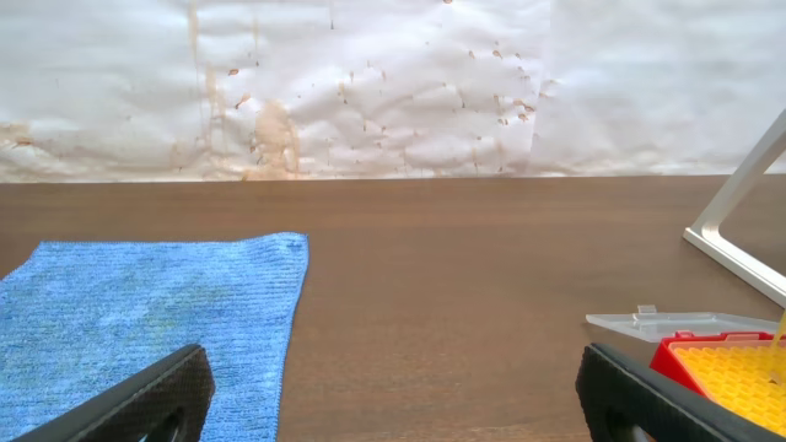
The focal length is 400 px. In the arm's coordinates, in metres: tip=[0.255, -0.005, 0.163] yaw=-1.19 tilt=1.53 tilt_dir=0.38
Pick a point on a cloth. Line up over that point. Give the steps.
Cloth: pixel (146, 321)
Where the gripper would land: below the picture
Gap right in the picture ≈ -0.214 m
Gap up in the picture ≈ 0.179 m
Picture right, in the arm's axes = (cos(yaw), sin(yaw)) = (cos(-1.19), sin(-1.19)) = (0.372, -0.928)
Picture up, in the arm's axes = (-sin(yaw), cos(yaw)) = (0.928, 0.372)
Move = gap right * picture right + gap up * picture up = -0.214 * (0.372, -0.928) + 0.179 * (0.928, 0.372) = (0.087, 0.265) m
Goal = tip + move = (0.255, -0.005) + (0.087, 0.265) = (0.342, 0.260) m
Distance to move = sqrt(0.087^2 + 0.265^2) = 0.279 m
Lined up before moving (within 0.02 m)? 0.279 >= 0.02, so no
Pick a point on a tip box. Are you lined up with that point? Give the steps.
Tip box: pixel (731, 367)
Where the gripper would land: below the picture
Gap right in the picture ≈ 0.208 m
Gap up in the picture ≈ 0.114 m
Picture right, in the arm's axes = (cos(yaw), sin(yaw)) = (cos(-1.19), sin(-1.19)) = (0.372, -0.928)
Picture up, in the arm's axes = (-sin(yaw), cos(yaw)) = (0.928, 0.372)
Move = gap right * picture right + gap up * picture up = 0.208 * (0.372, -0.928) + 0.114 * (0.928, 0.372) = (0.183, -0.151) m
Goal = tip + move = (0.255, -0.005) + (0.183, -0.151) = (0.438, -0.156) m
Distance to move = sqrt(0.183^2 + (-0.151)^2) = 0.237 m
Lined up (within 0.02 m)? 0.237 >= 0.02, so no
